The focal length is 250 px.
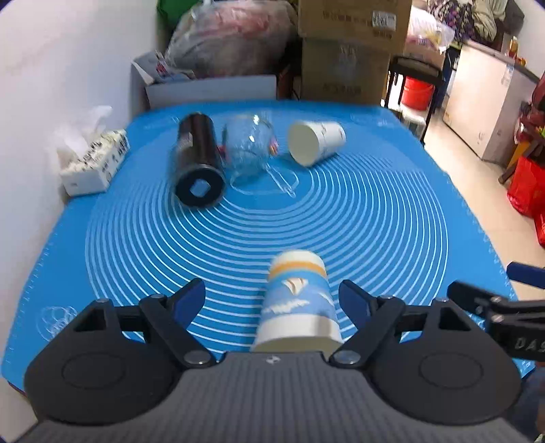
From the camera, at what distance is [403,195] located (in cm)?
35.0

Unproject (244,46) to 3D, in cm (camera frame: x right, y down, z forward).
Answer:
(-8.0, -46.0, 54.9)

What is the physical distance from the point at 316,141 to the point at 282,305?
0.841 ft

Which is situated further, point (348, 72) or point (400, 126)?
point (348, 72)

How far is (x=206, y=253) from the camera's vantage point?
277 mm

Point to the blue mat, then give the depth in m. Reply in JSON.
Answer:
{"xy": [375, 211], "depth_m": 0.325}

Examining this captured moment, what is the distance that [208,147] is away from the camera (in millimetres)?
323

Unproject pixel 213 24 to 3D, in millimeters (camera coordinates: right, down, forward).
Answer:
(-168, -539, 526)

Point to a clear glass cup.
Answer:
(250,147)

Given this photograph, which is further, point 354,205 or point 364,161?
point 364,161

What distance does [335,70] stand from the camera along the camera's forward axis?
59.4 centimetres

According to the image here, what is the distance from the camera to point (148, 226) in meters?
0.303

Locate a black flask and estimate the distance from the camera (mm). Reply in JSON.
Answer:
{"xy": [199, 160], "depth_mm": 290}

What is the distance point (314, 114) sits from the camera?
543mm

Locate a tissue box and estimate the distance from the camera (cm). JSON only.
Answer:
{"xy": [95, 160], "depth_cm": 32.4}

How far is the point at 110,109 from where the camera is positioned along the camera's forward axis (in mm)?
370

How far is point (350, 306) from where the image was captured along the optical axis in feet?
0.422

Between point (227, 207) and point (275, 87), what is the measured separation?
40.9cm

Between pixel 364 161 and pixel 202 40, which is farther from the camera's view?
pixel 202 40

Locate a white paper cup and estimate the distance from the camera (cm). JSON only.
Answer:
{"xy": [314, 141], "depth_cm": 35.6}

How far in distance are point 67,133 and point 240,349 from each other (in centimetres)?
42.9

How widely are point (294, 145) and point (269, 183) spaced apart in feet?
0.269
